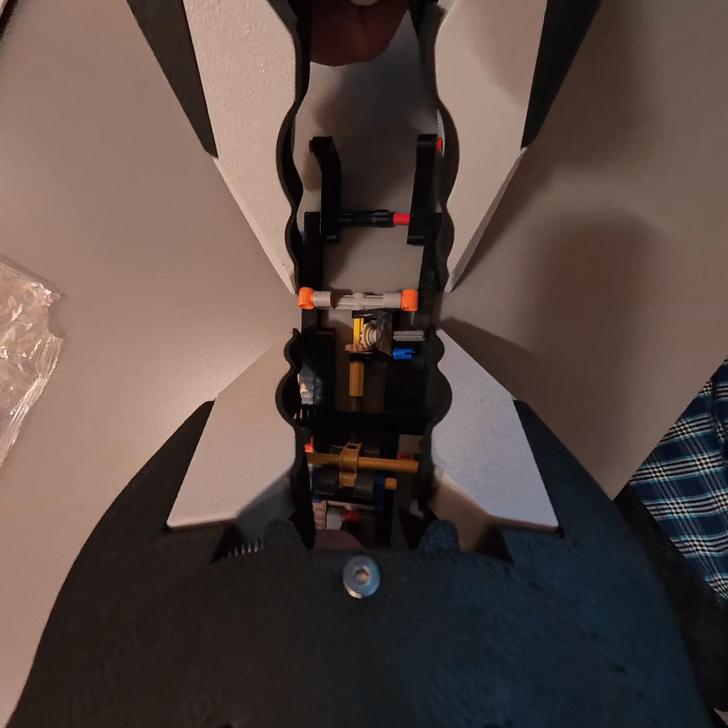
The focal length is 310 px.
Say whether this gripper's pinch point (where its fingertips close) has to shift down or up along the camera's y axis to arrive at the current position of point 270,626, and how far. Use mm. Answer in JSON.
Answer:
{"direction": "down", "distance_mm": 53}

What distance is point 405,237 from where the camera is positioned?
0.152 metres

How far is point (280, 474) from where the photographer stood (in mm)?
69

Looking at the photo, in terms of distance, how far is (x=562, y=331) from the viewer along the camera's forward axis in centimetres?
14.8

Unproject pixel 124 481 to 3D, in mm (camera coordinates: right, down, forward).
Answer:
(-130, 64, 166)

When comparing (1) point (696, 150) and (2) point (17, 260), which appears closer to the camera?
(1) point (696, 150)

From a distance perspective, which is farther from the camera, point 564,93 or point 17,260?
point 17,260

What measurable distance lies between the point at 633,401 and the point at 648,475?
7.6 centimetres

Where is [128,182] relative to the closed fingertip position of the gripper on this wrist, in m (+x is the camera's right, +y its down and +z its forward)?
(-0.123, -0.079, 0.008)

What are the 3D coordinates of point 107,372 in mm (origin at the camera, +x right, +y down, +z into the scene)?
(-138, 5, 164)

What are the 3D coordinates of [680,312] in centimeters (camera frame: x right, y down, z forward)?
(14.9, -2.4, 14.4)

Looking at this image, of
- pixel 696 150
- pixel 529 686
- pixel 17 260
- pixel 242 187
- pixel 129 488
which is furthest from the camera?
pixel 17 260

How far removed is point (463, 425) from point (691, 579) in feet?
0.710

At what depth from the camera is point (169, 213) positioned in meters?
0.159

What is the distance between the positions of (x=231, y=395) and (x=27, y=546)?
19.0 cm

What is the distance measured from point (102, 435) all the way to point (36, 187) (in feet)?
0.448

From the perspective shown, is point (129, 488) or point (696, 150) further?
point (696, 150)

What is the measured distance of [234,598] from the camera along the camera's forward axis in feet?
0.153

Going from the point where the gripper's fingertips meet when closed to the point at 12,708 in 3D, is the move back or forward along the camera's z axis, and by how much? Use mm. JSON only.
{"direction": "forward", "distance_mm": 23}

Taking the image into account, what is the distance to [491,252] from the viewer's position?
149 millimetres

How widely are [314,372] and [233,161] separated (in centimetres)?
8.8

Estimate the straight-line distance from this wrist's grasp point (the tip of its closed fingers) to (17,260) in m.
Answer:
0.192

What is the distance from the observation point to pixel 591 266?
0.146 metres

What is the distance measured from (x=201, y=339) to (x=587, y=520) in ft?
0.555

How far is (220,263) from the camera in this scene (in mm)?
158

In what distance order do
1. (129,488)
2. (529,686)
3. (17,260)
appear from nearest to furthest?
(529,686) → (129,488) → (17,260)

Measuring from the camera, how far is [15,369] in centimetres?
16.7
